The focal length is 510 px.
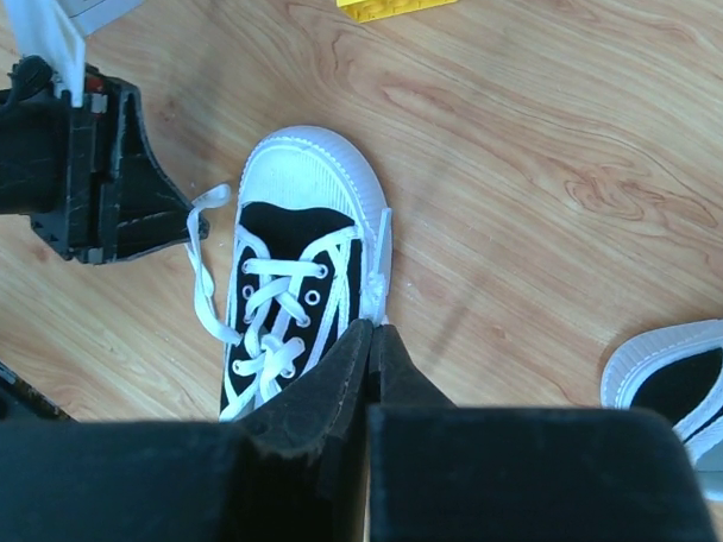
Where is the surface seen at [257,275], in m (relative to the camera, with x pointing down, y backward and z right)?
(0.002, -0.302, -0.060)

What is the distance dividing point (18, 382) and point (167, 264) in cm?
20.9

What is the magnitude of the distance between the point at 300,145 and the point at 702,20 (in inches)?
8.89

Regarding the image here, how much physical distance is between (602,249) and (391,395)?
0.789 ft

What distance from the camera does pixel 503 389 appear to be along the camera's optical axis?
12.50 inches

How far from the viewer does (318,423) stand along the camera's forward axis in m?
0.077

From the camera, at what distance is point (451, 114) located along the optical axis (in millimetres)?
305

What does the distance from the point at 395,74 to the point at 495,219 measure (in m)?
0.108

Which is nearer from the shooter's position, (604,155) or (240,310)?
(604,155)

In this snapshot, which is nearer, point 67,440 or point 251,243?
point 67,440

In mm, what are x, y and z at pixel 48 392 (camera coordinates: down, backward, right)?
(105, -455, -269)

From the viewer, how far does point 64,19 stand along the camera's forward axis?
0.237 meters

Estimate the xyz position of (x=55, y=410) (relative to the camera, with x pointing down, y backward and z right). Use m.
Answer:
(0.123, -0.464, -0.268)

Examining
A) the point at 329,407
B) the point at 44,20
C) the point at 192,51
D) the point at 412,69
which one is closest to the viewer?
the point at 329,407

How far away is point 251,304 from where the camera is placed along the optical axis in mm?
300

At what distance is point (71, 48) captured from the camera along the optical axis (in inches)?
9.52

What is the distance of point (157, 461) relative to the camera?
0.033 meters

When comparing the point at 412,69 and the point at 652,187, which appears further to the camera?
the point at 412,69

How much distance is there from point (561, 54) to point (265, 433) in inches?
11.05

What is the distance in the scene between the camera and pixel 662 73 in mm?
263

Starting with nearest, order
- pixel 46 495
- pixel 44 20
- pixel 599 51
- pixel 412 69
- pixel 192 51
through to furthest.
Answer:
pixel 46 495, pixel 44 20, pixel 599 51, pixel 412 69, pixel 192 51

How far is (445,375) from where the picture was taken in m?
0.330

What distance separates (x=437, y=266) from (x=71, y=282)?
302 millimetres
